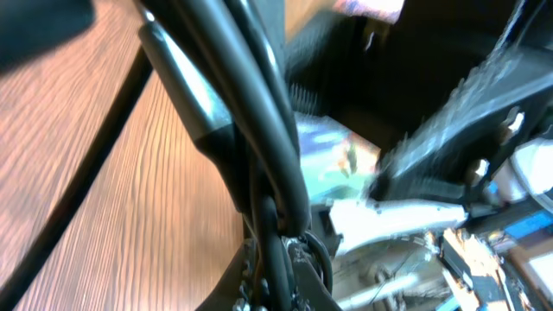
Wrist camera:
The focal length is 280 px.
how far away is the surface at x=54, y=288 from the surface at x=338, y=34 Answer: Approximately 36.2 cm
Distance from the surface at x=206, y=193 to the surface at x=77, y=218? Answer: Approximately 20.4 cm
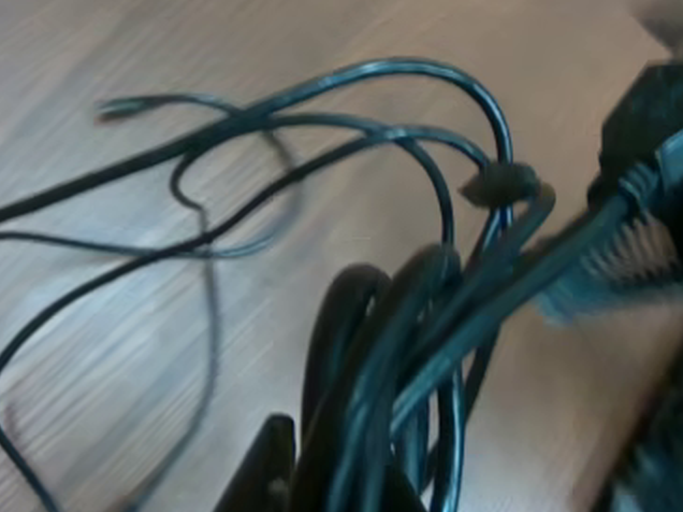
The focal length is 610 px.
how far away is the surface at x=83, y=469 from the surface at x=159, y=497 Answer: Approximately 4.7 cm
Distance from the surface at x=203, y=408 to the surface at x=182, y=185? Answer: Approximately 14.4 cm
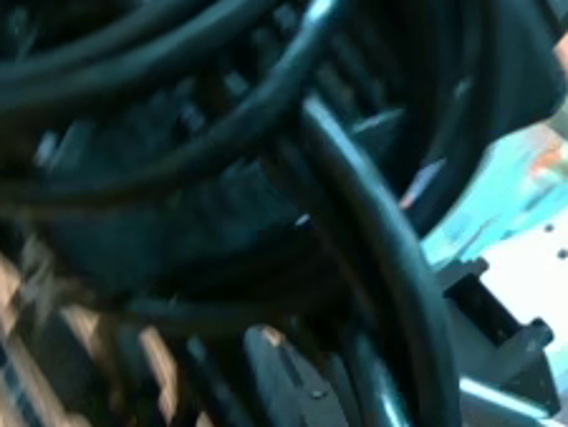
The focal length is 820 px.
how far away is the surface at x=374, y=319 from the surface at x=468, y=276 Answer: Approximately 29.1 cm
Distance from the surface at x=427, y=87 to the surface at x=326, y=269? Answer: Approximately 2.8 cm
